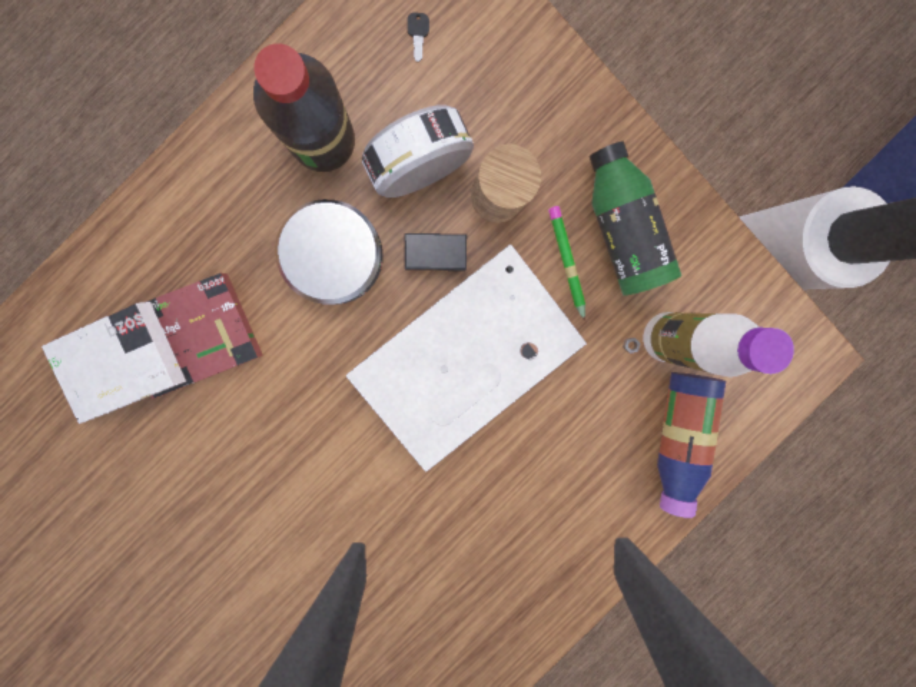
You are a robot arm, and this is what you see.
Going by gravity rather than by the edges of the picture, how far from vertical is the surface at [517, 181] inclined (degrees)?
roughly 90°
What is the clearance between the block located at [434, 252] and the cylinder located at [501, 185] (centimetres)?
roughly 2.3 centimeters
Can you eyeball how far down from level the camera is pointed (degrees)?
roughly 84°
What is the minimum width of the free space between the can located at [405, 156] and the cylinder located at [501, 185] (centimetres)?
roughly 1.2 centimeters
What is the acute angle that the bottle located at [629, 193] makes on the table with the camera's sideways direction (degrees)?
roughly 69°
